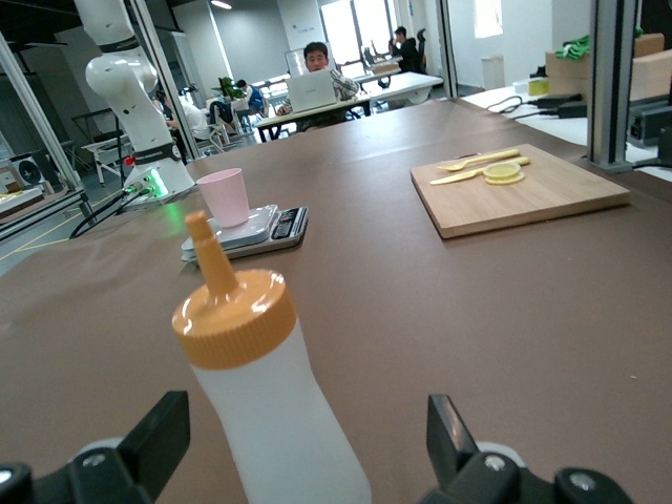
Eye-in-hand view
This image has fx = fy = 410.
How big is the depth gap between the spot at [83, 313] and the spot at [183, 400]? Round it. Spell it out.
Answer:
Forty-five centimetres.
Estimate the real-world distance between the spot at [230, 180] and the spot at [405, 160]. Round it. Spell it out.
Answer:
Forty-seven centimetres.
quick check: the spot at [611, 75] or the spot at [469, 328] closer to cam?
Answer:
The spot at [469, 328].
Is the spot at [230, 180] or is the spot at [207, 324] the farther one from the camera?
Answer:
The spot at [230, 180].
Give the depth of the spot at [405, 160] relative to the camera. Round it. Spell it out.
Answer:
Ninety-six centimetres.
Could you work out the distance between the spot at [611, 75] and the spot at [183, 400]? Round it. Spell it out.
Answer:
Sixty-nine centimetres.
